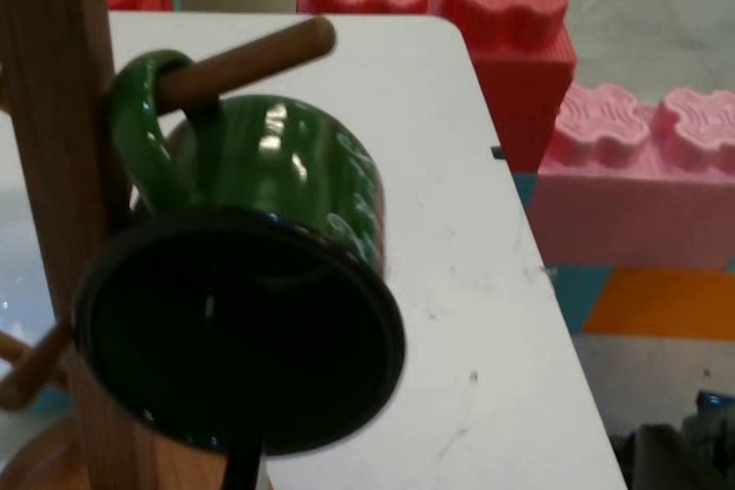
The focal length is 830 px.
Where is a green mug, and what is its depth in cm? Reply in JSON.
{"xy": [237, 317], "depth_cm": 28.6}
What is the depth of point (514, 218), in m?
0.609
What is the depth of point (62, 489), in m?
0.435
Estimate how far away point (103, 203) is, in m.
0.240
